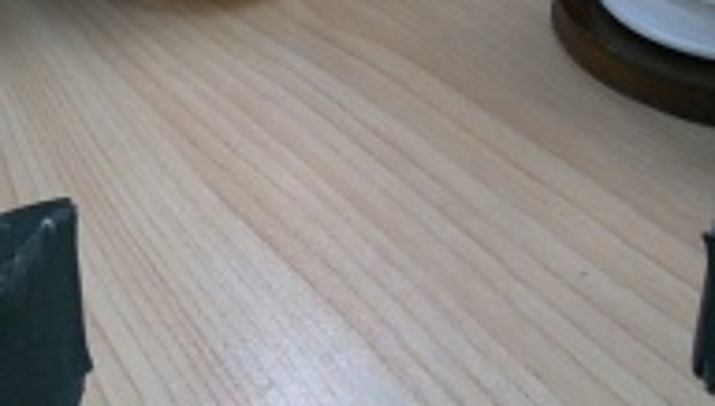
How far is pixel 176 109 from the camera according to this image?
22.4cm

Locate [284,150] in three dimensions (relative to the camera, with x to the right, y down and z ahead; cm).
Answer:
(-1.9, -1.4, 20.9)

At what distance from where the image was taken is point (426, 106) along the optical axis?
0.223 meters

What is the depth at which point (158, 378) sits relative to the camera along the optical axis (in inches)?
6.12

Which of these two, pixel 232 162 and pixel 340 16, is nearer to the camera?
pixel 232 162

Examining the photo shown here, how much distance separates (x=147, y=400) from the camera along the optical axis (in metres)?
0.152

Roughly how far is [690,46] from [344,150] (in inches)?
3.68

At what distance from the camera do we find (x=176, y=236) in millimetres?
185

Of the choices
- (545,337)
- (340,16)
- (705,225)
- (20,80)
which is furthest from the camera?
(340,16)

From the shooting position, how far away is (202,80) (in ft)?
0.772

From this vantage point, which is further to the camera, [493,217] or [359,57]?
[359,57]

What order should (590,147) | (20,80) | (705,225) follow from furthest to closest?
(20,80)
(590,147)
(705,225)

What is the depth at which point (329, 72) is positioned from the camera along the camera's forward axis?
0.779 ft

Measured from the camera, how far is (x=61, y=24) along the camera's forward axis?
0.263 meters

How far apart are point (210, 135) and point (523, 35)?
103 mm

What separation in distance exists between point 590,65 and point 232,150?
4.06 inches

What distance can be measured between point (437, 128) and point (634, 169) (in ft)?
0.165

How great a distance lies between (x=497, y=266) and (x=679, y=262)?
0.039 m

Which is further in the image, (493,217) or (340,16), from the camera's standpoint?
(340,16)

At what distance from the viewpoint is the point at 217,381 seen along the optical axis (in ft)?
0.508

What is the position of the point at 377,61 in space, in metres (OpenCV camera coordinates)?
(0.006, -0.042, 0.242)

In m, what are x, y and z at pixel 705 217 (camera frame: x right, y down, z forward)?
(0.079, 0.003, 0.188)

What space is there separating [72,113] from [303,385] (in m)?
0.116
